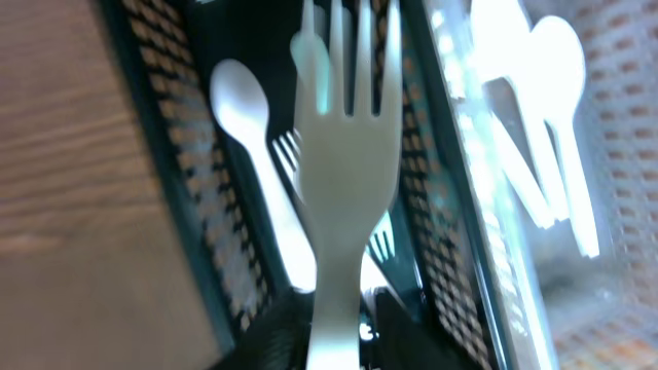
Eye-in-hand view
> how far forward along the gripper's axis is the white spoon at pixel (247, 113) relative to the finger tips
130 millimetres
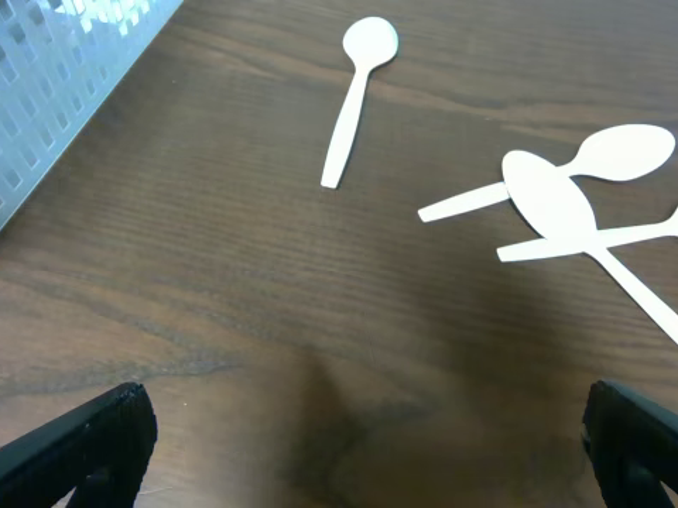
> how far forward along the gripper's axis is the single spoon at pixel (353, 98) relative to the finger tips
228 millimetres
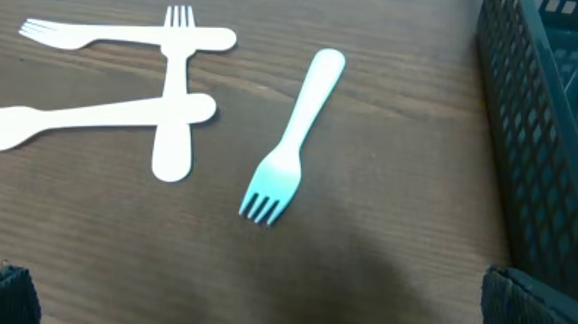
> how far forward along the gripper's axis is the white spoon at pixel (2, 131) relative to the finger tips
184 millimetres
